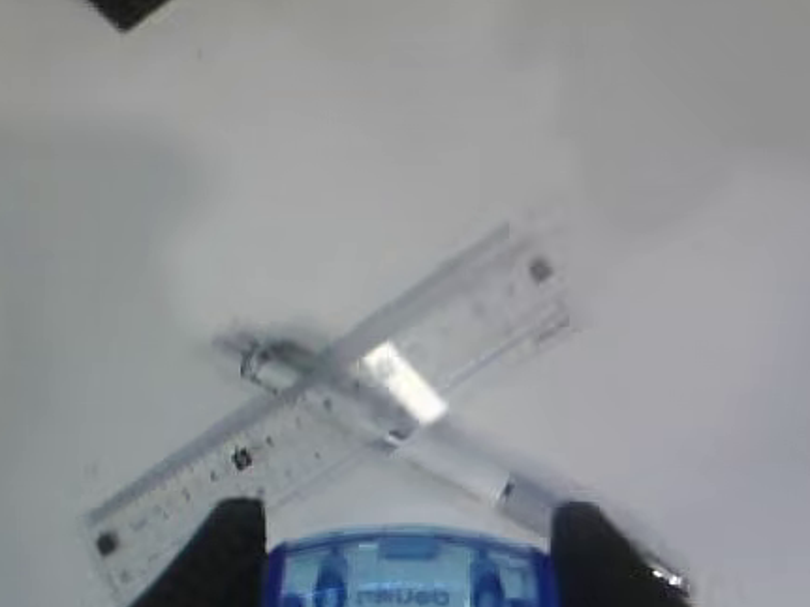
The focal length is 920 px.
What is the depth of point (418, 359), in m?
0.27
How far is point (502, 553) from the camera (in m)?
0.11
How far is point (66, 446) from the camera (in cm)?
28.2
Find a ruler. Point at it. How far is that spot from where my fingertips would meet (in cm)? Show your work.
Where the fingertips would meet: at (407, 570), depth ≈ 12.0 cm
Ruler: at (491, 309), depth ≈ 26.4 cm
Forward = object depth − fingertip depth = 26.4 − 12.0 = 14.4 cm
Right of the fingertips ≈ 2.7 cm
Down from the fingertips ≈ -3.7 cm
Total distance = √(forward² + right² + down²) = √(14.4² + 2.7² + (-3.7)²) = 15.1 cm
